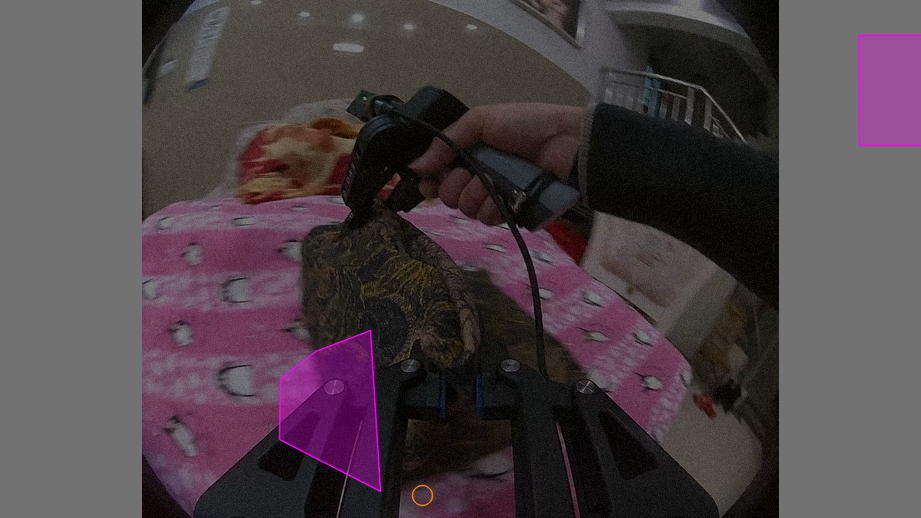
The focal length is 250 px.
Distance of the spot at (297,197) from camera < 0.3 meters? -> nope
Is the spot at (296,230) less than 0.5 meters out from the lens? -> yep
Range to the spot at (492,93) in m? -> 1.345 meters
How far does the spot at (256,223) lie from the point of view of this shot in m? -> 0.301 meters
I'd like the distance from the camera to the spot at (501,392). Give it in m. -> 0.071 meters
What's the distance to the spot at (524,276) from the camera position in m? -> 0.474 meters
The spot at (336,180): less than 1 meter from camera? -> yep
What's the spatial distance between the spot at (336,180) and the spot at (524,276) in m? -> 0.658 meters
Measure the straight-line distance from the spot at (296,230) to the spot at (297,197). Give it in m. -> 0.175 meters
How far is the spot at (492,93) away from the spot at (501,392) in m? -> 1.729 meters
